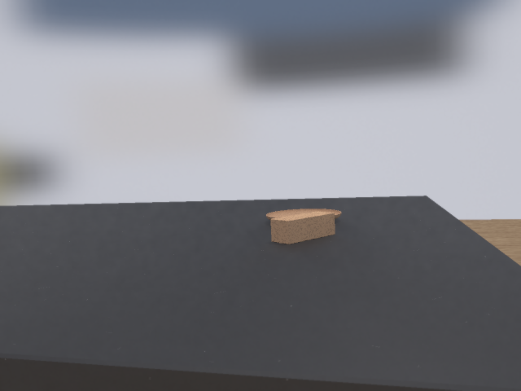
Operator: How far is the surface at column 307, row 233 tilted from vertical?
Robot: roughly 0 degrees
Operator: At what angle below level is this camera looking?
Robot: roughly 5 degrees
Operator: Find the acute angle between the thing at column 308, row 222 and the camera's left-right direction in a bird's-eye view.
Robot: roughly 40 degrees
